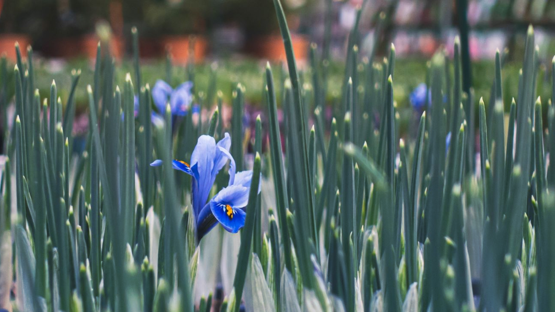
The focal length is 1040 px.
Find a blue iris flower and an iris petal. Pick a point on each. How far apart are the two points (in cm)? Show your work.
Blue iris flower: pixel (204, 184), depth ~ 55.7 cm
Iris petal: pixel (203, 171), depth ~ 55.5 cm
Gap in the image plane ~ 0.7 cm
Depth gap = 55.7 - 55.5 = 0.2 cm
Distance = sqrt(gap in the image plane**2 + depth gap**2) = sqrt(0.7**2 + 0.2**2) = 0.7 cm
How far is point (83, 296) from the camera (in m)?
0.444
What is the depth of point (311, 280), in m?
0.437
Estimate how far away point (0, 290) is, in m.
0.663
